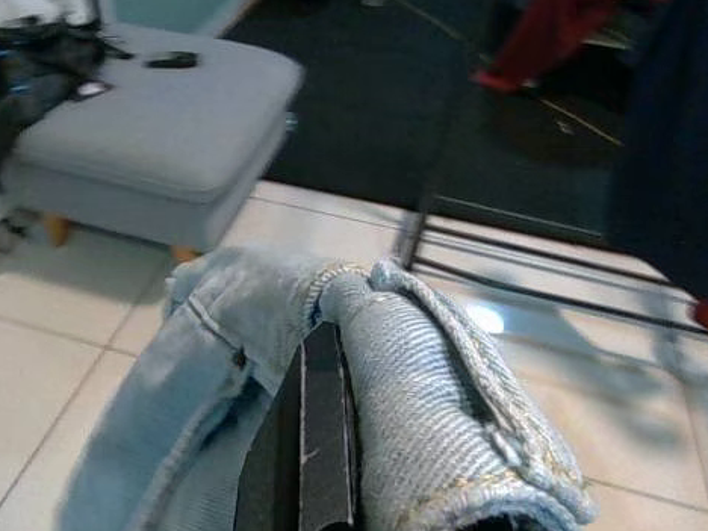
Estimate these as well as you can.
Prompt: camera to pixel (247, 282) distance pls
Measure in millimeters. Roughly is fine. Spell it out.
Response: One hundred forty millimetres

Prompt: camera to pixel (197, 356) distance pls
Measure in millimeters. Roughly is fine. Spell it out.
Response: One hundred thirty-seven millimetres

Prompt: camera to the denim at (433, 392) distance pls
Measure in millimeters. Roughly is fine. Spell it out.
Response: Seventy-six millimetres

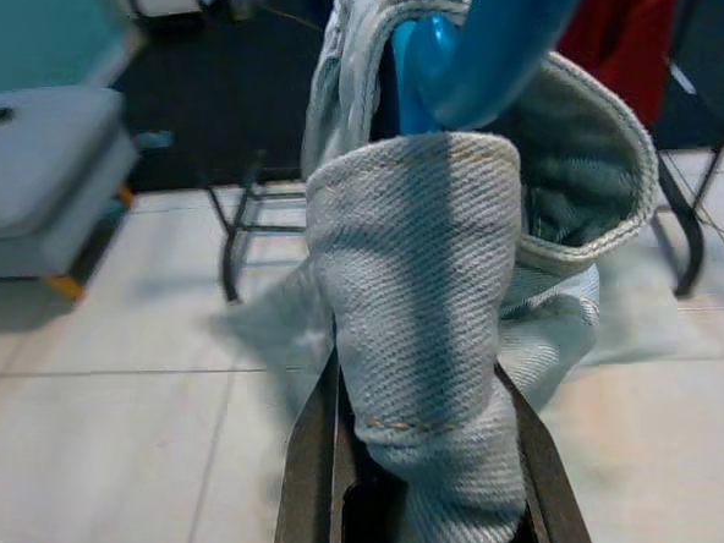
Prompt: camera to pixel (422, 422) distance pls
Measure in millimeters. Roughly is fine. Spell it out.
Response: Sixty-one millimetres

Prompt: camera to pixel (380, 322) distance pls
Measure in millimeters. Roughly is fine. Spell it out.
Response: Sixty-eight millimetres

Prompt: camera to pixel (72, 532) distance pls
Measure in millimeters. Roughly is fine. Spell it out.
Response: Eight hundred forty-one millimetres

